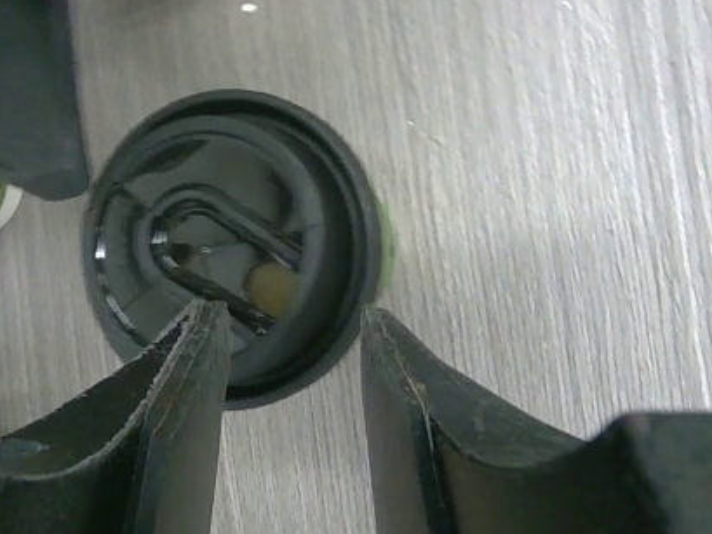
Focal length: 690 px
Input: please estimate depth for the surface at (352, 143)
Output: 0.290 meters
Input: Could you estimate how far the surface at (606, 70) is from the camera?
Output: 0.266 meters
Input: From the camera, how far is the surface at (225, 500)?
Output: 0.307 meters
Input: What depth would a depth sensor at the camera report for the surface at (584, 0)?
Output: 0.268 meters
Input: Which is closer: the surface at (310, 13), the surface at (101, 465)?
Output: The surface at (101, 465)
Input: What's the range from the camera to the surface at (615, 220)?
Output: 0.267 meters
Input: how far the surface at (225, 500) from the surface at (615, 220)
Output: 0.203 meters
